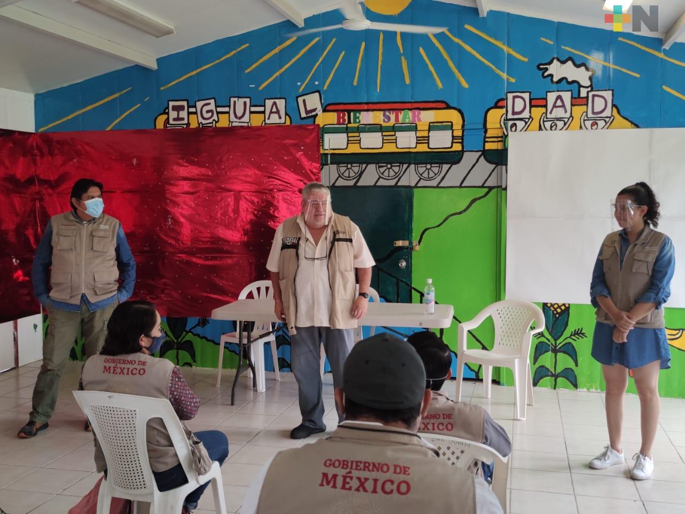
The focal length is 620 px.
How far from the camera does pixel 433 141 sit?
510cm

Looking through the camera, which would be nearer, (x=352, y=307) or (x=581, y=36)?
(x=352, y=307)

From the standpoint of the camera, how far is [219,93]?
547 cm

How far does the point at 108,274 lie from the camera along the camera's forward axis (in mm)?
4125

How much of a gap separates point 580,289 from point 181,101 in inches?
147

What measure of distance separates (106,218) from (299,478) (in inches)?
134

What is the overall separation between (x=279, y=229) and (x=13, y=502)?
1998mm

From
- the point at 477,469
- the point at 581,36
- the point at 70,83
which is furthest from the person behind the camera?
the point at 70,83

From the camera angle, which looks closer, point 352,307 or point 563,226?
point 352,307

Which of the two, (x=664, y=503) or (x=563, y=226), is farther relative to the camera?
(x=563, y=226)

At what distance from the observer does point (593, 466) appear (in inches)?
133

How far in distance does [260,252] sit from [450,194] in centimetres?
170

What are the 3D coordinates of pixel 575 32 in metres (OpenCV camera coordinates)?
(1.79, -1.72, 4.79)

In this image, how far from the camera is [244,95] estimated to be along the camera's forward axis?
542cm

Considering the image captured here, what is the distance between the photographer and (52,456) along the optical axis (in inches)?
142

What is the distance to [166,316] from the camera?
567 cm

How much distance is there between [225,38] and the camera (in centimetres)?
543

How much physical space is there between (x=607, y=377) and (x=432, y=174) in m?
2.34

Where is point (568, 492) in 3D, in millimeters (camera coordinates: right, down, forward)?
(1127, 1175, 3113)

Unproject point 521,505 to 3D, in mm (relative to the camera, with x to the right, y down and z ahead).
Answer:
(856, 1186, 2980)

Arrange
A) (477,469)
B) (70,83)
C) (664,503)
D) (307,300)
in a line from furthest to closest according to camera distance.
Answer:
1. (70,83)
2. (307,300)
3. (664,503)
4. (477,469)

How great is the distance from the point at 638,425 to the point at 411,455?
3.51 m

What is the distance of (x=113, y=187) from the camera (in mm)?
5641
